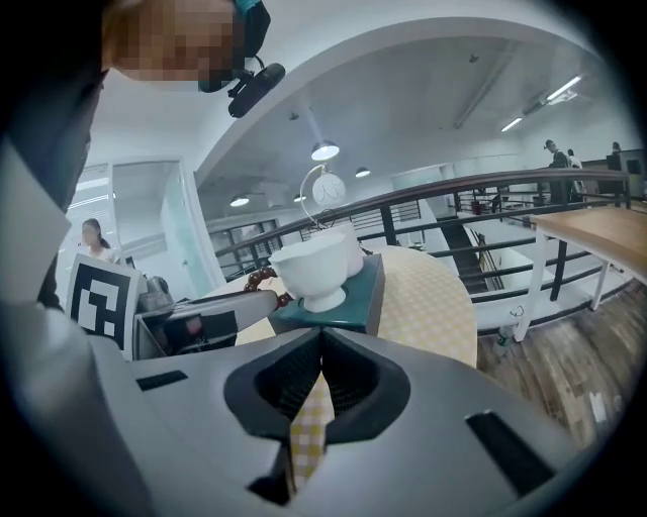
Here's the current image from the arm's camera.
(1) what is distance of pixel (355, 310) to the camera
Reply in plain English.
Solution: The range from the camera to pixel (355, 310) is 19.2 centimeters.
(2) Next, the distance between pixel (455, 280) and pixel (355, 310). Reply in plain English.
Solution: Pixel (455, 280) and pixel (355, 310) are 27.0 centimeters apart.
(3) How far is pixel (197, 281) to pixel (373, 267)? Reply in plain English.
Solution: The straight-line distance between pixel (197, 281) and pixel (373, 267) is 267.5 centimeters.
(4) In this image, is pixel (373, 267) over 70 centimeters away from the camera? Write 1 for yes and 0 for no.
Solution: 0
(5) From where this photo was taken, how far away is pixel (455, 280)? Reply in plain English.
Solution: Pixel (455, 280) appears at a camera distance of 27.7 centimeters.
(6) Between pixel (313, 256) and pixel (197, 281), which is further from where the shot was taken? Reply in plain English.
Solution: Between pixel (197, 281) and pixel (313, 256), the one lying at greater depth is pixel (197, 281).
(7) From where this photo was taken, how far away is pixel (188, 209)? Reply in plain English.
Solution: The image puts pixel (188, 209) at a depth of 153.4 centimeters.
